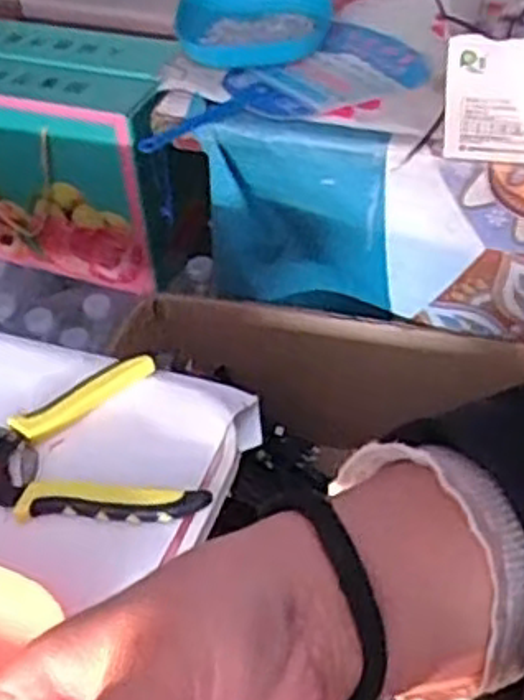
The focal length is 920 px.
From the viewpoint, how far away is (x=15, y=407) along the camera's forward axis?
0.551m

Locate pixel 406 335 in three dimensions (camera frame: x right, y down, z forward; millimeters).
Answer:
(127, -14, 820)

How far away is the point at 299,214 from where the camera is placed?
0.789 meters

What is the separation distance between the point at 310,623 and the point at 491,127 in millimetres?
462

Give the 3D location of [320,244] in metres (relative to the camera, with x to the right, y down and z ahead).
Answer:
(0.052, -0.094, 0.815)

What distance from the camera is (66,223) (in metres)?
1.013

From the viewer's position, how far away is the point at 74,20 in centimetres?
103.2

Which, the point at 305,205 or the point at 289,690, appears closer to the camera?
the point at 289,690

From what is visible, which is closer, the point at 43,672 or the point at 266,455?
the point at 43,672

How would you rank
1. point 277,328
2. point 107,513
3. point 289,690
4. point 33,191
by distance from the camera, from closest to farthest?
point 289,690 < point 107,513 < point 277,328 < point 33,191

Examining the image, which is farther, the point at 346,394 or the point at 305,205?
the point at 346,394

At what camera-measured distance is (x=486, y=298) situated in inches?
30.17

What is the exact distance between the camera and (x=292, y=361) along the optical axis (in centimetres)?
87.1

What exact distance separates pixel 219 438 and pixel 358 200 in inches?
11.31

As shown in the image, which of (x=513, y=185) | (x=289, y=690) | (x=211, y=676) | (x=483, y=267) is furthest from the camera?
(x=483, y=267)

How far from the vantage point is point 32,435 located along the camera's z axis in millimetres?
530

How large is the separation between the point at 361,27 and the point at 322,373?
1.036 ft

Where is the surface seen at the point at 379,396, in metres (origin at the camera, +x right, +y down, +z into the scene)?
(0.110, 0.042, 0.873)

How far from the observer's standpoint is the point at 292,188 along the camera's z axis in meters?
0.751

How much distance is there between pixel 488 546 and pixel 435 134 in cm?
43.6

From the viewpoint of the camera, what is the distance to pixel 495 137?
648 mm

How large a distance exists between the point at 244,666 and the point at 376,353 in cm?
61.5

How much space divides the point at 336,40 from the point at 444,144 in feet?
0.583
